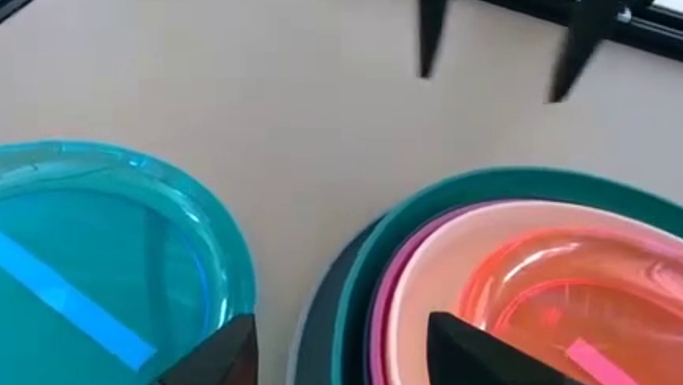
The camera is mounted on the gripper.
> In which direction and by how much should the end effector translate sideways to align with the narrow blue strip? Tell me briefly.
For the narrow blue strip: 102 mm left.
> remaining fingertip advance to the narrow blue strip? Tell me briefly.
Something like 87 mm.
